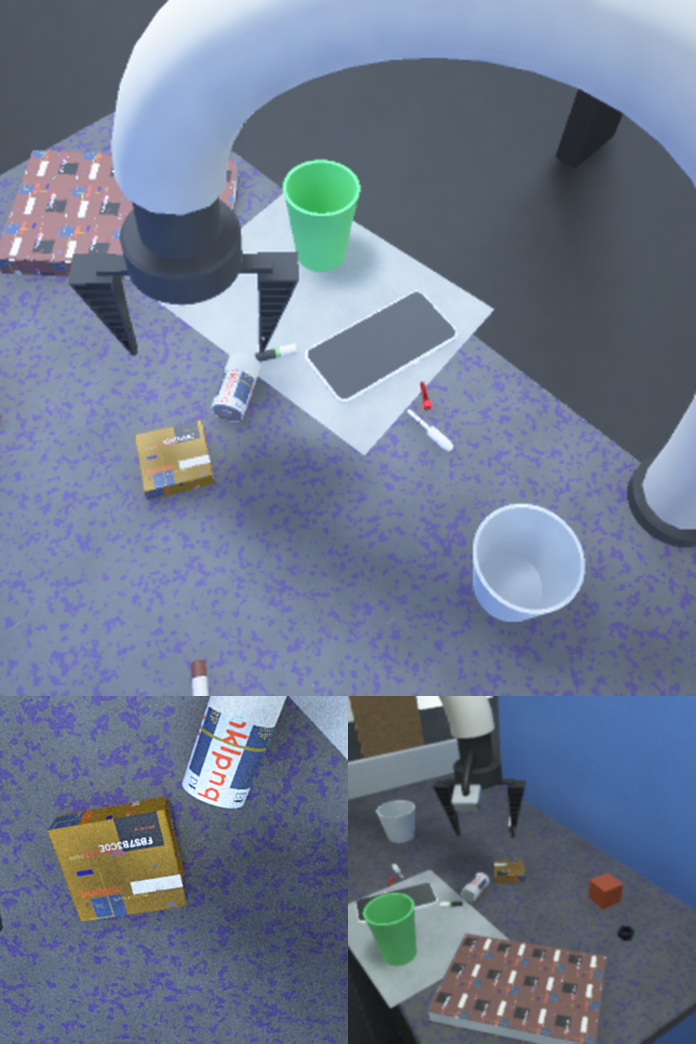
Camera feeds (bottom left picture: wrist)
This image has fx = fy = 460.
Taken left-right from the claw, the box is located 3 cm to the left.
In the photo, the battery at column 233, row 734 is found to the right of the gripper.
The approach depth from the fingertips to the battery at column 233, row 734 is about 9 cm.
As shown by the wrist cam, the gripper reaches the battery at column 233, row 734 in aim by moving up.
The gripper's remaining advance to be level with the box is 11 cm.
